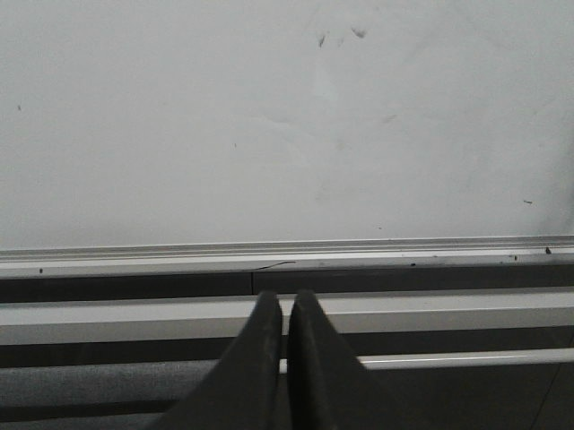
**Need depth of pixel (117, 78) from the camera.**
Approximately 21.3 cm

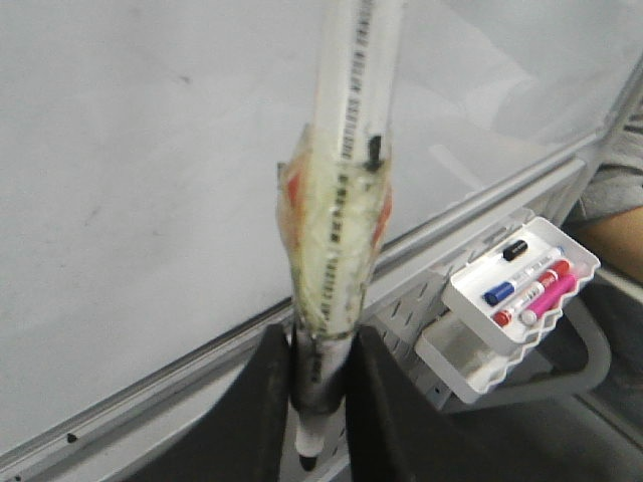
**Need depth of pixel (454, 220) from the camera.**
Approximately 36.0 cm

